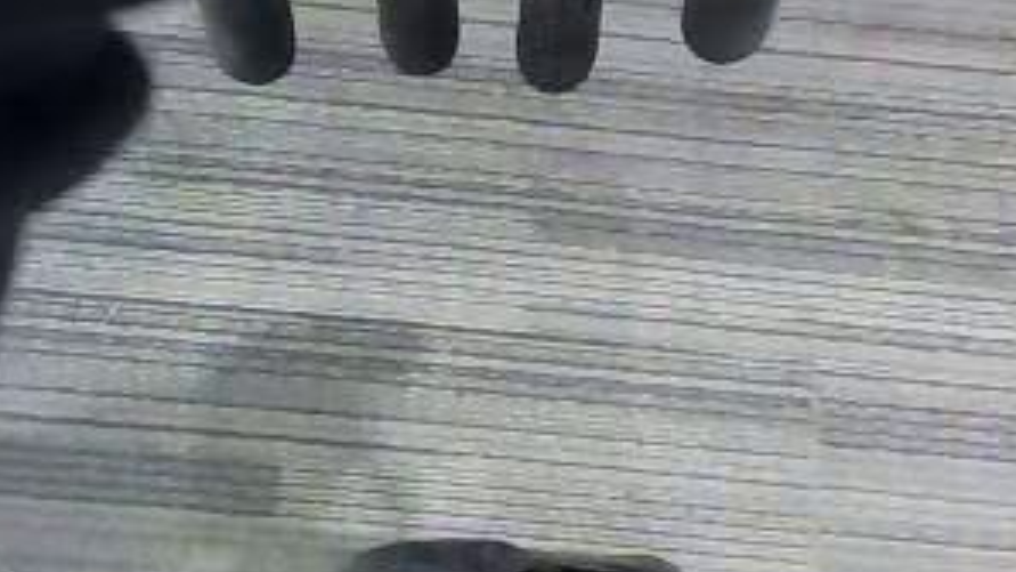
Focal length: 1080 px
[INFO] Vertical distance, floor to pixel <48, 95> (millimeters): 546
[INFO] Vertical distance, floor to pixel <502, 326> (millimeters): 0
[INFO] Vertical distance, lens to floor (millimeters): 604
